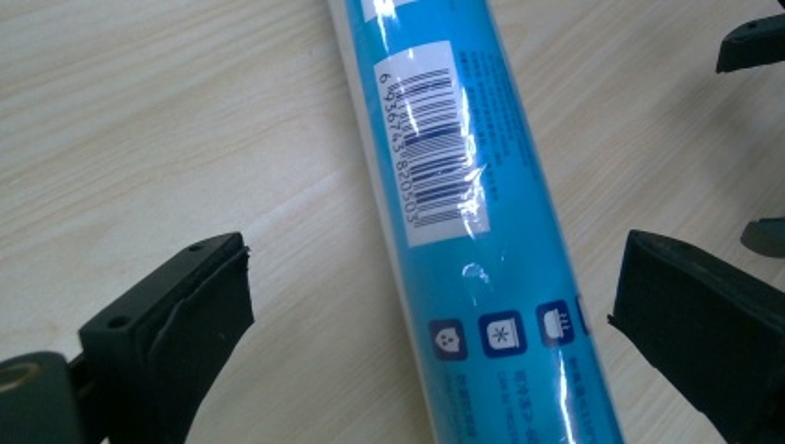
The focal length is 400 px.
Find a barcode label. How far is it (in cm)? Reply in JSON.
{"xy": [437, 171], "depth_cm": 11.9}
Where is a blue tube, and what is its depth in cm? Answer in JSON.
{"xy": [511, 374], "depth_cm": 10.9}
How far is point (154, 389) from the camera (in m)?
0.060
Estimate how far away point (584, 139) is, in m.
0.203
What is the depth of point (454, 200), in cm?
11.7
